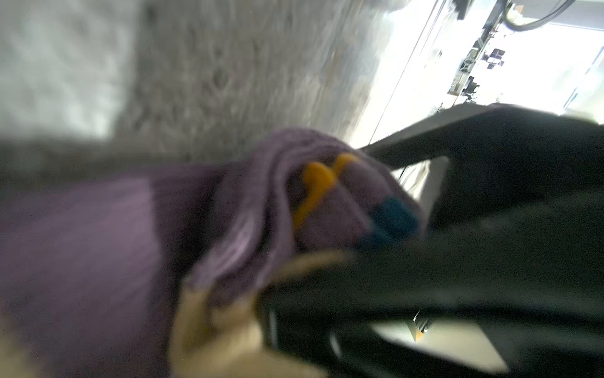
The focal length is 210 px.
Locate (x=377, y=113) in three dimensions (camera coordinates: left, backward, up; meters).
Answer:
(-0.046, -0.122, 0.035)

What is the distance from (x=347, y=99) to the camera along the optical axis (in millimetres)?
82

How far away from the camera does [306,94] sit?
0.059 metres

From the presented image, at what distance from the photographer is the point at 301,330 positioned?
0.046m

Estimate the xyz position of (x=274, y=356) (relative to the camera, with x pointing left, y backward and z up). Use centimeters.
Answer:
(0.5, -4.5, -3.5)

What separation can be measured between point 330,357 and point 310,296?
0.015 metres

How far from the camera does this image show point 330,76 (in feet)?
0.210

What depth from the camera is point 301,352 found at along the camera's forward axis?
4.6cm

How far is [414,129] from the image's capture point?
0.256ft

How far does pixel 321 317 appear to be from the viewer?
0.045 metres

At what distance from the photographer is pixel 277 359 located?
0.146 ft

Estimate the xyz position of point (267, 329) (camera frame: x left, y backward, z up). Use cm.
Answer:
(0.7, -4.5, -3.0)

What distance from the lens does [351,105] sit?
0.088 m
